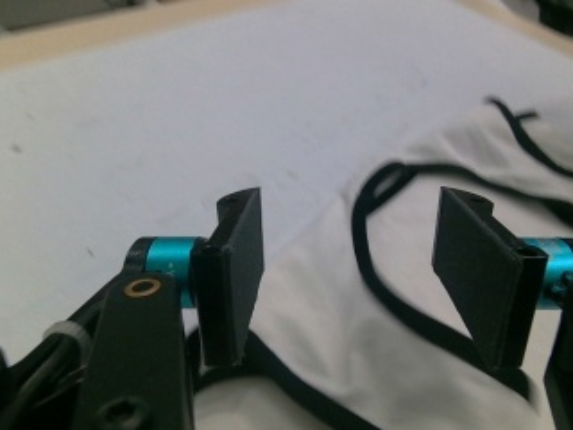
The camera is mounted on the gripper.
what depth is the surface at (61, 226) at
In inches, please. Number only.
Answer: 9
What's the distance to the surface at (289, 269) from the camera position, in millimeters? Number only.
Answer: 214
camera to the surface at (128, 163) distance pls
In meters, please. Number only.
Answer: 0.25
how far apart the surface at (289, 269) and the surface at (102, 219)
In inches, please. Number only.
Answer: 4
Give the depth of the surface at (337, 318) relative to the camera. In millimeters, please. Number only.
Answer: 198
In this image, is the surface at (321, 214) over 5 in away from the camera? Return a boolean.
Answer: True
